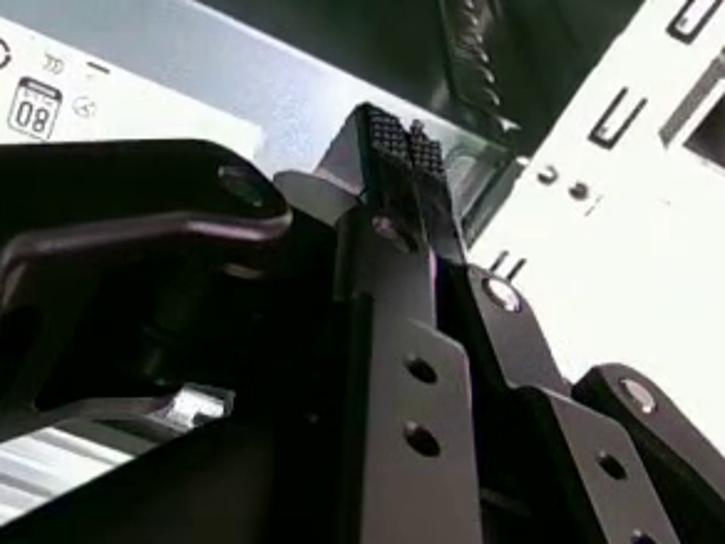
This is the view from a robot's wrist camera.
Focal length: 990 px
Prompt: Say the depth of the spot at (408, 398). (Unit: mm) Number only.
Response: 94

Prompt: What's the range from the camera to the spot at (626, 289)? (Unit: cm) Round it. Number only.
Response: 41

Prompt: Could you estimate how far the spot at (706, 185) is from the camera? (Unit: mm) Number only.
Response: 383

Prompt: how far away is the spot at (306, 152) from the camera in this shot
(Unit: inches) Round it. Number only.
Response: 8

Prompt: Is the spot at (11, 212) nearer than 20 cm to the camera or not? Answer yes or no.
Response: yes

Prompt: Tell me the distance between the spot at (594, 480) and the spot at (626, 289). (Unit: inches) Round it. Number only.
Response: 13

